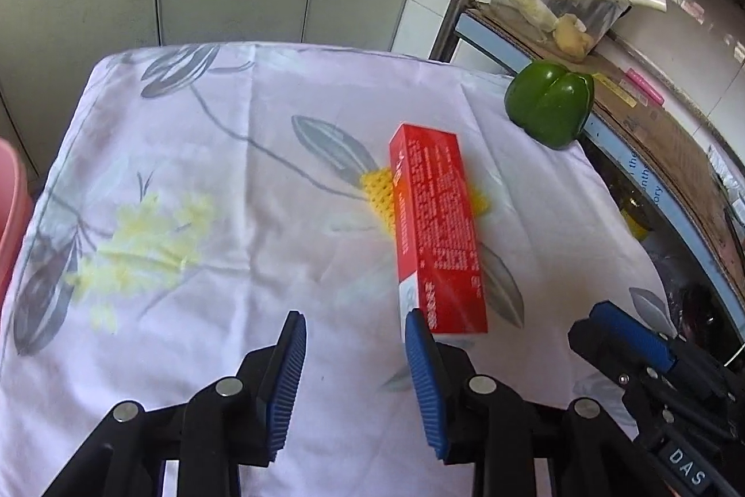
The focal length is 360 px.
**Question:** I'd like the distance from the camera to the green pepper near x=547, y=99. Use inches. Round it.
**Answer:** 12

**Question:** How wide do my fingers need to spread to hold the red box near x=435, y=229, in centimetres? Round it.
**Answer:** 5

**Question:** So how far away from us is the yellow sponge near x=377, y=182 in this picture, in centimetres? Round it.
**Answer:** 23

